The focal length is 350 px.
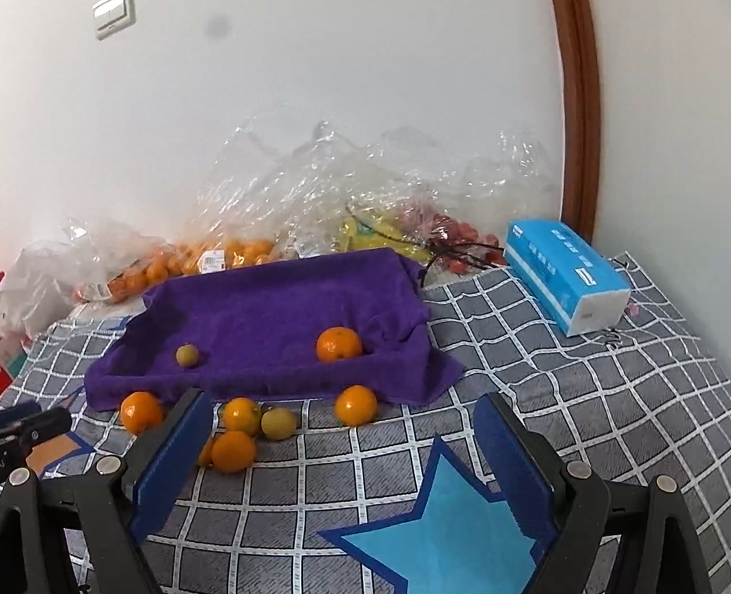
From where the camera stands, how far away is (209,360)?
35.2 centimetres

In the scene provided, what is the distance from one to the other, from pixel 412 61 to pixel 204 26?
0.34m

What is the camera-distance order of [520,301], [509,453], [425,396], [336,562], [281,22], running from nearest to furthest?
[509,453]
[336,562]
[425,396]
[520,301]
[281,22]

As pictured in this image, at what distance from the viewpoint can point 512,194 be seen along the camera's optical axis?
1.791 ft

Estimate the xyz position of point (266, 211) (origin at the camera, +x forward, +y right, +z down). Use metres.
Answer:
(0.518, -0.152, -0.133)

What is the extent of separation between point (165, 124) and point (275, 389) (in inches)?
19.26

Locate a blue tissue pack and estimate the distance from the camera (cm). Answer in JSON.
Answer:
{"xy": [567, 275], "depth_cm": 31.6}

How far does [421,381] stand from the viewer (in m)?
0.28

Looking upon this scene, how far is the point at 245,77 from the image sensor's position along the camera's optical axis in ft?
1.49

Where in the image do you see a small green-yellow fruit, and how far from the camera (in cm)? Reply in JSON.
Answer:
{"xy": [187, 355], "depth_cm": 33.7}

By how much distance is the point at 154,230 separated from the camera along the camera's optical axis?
56.8cm

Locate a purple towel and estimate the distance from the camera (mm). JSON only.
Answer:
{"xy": [267, 321], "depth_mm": 406}

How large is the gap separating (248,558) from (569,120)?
2.462 ft

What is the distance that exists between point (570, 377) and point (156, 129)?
0.68 m

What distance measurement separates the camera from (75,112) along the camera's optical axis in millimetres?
419

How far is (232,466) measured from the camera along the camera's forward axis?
230 mm

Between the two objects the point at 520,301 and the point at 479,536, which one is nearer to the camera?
the point at 479,536

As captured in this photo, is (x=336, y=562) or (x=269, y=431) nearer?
(x=336, y=562)

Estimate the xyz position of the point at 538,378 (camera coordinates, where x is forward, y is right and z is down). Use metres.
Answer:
(0.264, 0.146, 0.067)

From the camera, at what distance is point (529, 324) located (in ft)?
1.11

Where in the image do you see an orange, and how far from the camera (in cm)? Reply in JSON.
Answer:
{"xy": [338, 344], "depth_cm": 31.5}
